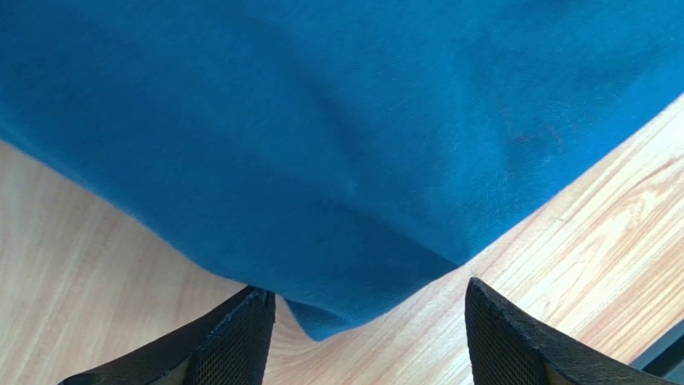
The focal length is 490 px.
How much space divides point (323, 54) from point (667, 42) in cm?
9.5

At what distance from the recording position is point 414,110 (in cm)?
12.6

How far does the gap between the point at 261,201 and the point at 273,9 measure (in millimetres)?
48

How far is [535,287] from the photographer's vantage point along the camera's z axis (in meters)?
0.180

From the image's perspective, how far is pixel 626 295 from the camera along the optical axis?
19.5 centimetres

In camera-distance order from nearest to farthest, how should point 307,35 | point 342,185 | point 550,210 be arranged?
point 307,35 → point 342,185 → point 550,210

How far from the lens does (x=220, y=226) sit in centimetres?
13.3

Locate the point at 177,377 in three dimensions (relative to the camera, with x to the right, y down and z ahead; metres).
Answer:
(-0.025, 0.029, 0.075)

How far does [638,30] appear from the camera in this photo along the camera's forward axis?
0.418ft

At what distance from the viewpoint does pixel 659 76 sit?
0.448 feet

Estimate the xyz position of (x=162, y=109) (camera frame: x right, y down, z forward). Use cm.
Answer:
(-4.1, -1.9, 11.6)

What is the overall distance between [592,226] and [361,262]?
0.087m

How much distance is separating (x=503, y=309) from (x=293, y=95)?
0.071m

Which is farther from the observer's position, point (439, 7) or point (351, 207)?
point (351, 207)

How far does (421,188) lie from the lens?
0.136m

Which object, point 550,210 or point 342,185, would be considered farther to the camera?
point 550,210

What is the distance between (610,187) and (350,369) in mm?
113

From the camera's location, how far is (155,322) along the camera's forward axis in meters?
0.149

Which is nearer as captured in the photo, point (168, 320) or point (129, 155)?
point (129, 155)

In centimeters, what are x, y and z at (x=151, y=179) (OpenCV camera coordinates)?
(-4.7, -0.3, 12.3)

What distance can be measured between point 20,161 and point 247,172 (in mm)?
51

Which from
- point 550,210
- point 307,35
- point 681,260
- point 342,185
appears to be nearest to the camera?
point 307,35

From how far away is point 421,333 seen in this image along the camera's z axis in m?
0.178
